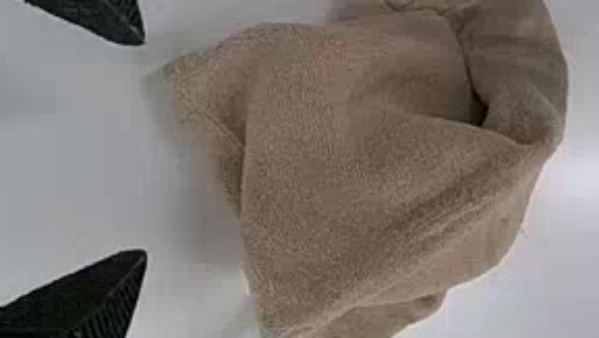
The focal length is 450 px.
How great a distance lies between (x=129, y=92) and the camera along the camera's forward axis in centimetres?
23.9

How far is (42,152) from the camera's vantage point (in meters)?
0.23

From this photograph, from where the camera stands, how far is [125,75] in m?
0.24

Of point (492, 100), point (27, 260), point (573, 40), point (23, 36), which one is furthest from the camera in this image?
point (573, 40)

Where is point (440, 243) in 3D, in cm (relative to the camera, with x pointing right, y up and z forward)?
(8.2, -4.3, 25.9)

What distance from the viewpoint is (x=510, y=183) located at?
9.86 inches

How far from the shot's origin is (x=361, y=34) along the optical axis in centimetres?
26.0

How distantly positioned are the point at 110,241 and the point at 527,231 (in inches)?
14.80

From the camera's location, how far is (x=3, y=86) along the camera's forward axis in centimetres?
21.4

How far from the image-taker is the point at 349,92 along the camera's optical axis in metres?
0.26

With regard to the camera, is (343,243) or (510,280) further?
(510,280)

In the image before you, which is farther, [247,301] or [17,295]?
[247,301]

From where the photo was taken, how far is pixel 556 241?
465 mm

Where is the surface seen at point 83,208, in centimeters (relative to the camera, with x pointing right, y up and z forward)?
(-11.4, -2.1, 24.5)

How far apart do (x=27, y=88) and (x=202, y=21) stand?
9.2 cm

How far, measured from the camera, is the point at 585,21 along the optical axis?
0.40 m

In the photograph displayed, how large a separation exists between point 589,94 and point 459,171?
0.905 feet

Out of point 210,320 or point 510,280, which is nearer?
point 210,320

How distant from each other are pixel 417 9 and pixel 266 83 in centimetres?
13.0

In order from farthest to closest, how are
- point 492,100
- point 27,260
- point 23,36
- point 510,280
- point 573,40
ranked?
point 510,280, point 573,40, point 492,100, point 27,260, point 23,36

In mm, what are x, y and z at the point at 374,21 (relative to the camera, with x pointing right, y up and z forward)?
(48, 95, 284)

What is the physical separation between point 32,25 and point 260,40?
10.8 centimetres

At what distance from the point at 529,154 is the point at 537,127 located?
0.02 meters
